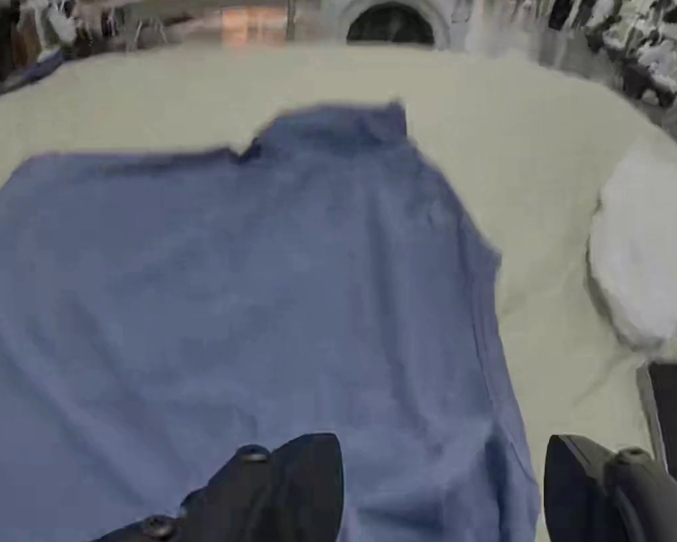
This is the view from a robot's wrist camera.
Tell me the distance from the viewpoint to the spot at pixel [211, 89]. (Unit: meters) 0.637 meters
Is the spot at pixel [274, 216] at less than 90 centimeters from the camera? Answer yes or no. Yes
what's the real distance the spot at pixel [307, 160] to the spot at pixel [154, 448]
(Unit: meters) 0.325 meters
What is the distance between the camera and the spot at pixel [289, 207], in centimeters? 37.6 centimeters
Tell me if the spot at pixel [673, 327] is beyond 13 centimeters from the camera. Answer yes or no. Yes
